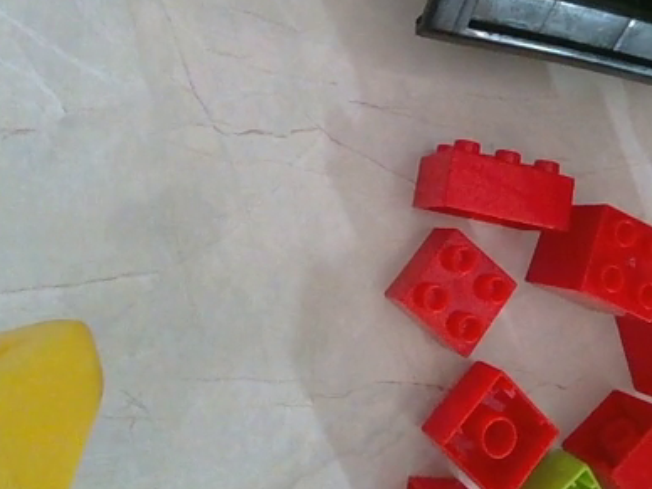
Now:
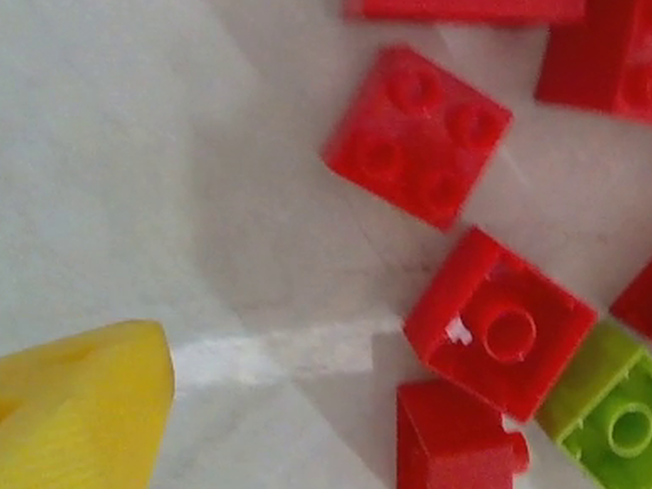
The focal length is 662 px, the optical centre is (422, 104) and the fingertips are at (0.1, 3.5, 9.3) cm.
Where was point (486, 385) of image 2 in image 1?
[478, 474]
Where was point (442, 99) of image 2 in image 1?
[475, 267]
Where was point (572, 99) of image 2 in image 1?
[552, 281]
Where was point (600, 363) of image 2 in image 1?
[553, 479]
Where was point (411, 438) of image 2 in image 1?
out of view
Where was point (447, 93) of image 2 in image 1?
[479, 263]
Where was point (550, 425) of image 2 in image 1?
out of view
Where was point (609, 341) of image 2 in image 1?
[561, 463]
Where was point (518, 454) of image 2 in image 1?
out of view
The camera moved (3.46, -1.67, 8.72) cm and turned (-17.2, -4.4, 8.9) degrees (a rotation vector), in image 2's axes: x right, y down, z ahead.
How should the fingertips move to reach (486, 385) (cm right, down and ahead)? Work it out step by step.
Match in image 1: (478, 474)
Lens distortion: small
Corrected for the turn = (478, 474) rotated by (17.2, 4.4, -8.9) degrees = (558, 233)
Parallax in y = 233 - 385 = -152 px
Pixels from centre = 233 - 104 = 129 px
Depth = (focal length * move down - pixels from centre * move ahead) / parallax = (662 * (-1.67) - 129 * 8.72) / (-152) = (-1105.54 - 1124.88) / (-152) = -2230.42 / (-152) = 14.7 cm
Right of the camera = (x - centre x) * depth / focal length = (486 - 422) * 14.7 / 662 = 1.4 cm
Down from the camera = (y - centre y) * depth / focal length = (385 - 104) * 14.7 / 662 = 6.2 cm
From the fingertips = (right, down, depth) - fingertips = (1.4, 6.2, 14.7) - (0.1, 3.5, 9.3) = (1.3, 2.7, 5.4) cm
Between the fingers? no
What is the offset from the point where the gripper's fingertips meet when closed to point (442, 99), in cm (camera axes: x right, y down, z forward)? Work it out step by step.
Match in image 1: (475, 267)
Lens distortion: small
Corrected for the turn = (475, 267) rotated by (17.2, 4.4, -8.9) degrees = (534, 52)
Parallax in x = 534 - 442 = 92 px
Pixels from centre = 534 - 422 = 112 px
Depth = (focal length * move right - pixels from centre * move ahead) / parallax = (662 * 3.46 - 112 * 8.72) / 92 = (2290.52 - 976.64) / 92 = 1313.88 / 92 = 14.3 cm
Right of the camera = (x - centre x) * depth / focal length = (442 - 422) * 14.3 / 662 = 0.4 cm
Down from the camera = (y - centre y) * depth / focal length = (99 - 104) * 14.3 / 662 = -0.1 cm
From the fingertips = (right, down, depth) - fingertips = (0.4, -0.1, 14.3) - (0.1, 3.5, 9.3) = (0.3, -3.6, 5.0) cm
Between the fingers? no
